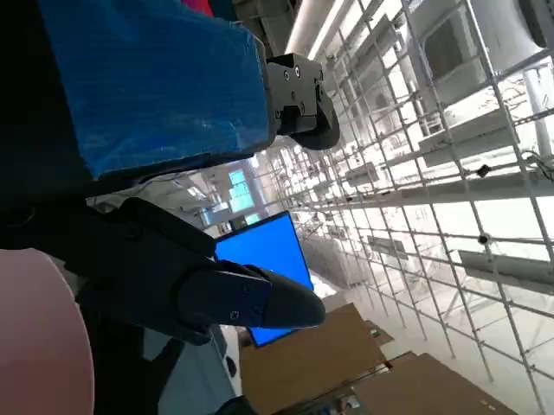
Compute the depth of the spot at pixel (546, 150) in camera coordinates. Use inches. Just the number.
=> 88.8
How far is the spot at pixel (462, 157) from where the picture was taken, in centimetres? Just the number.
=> 294.0
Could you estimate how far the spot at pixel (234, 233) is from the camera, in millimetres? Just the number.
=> 1246
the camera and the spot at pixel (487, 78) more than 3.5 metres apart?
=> Nope.
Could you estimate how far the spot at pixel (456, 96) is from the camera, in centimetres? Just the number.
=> 282.2
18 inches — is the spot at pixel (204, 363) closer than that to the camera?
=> Nope.
